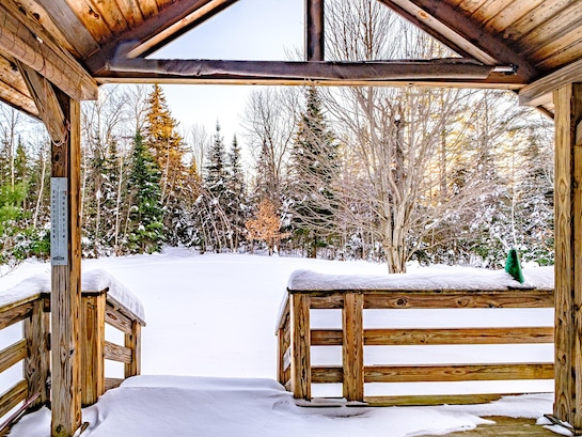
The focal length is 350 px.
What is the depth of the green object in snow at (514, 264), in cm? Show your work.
Edge pixels: (511, 248), (521, 284)
True size ≈ 28.5 cm
Size in the image = sqrt((521 - 511)^2 + (284 - 248)^2) = 37 px
Depth = focal length * true size / size in the image = 350 * 28.5 / 37 = 269.6 cm
